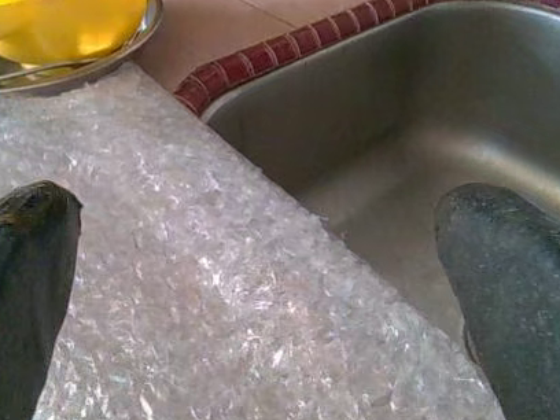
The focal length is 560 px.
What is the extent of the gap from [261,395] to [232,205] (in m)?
0.077

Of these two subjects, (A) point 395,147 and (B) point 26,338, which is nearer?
(B) point 26,338

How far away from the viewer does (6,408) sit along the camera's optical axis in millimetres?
68

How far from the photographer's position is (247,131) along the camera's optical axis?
1.180 ft

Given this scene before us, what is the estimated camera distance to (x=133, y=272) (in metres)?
0.184

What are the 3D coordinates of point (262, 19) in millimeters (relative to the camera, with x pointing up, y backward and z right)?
(134, -378, -13)

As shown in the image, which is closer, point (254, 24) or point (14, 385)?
point (14, 385)

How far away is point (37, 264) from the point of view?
7.7 cm

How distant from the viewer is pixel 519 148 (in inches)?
18.82

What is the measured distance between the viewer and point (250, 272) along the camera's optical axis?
0.607 feet

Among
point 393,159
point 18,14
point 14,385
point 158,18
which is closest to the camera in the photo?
point 14,385

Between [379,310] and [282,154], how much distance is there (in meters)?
0.235

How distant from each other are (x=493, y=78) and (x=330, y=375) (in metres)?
0.374

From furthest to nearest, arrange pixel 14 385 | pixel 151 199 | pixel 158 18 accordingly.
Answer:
pixel 158 18
pixel 151 199
pixel 14 385

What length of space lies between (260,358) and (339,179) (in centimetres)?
31.3

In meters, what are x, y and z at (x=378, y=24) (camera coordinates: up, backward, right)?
(0.137, -0.401, 0.071)

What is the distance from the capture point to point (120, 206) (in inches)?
8.14

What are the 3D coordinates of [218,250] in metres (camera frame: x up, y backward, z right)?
(-0.014, -0.192, -0.022)

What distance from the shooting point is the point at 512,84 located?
0.453 metres

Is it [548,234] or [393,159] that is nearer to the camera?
[548,234]

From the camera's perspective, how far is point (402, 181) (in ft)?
1.607

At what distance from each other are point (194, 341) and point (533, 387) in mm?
109
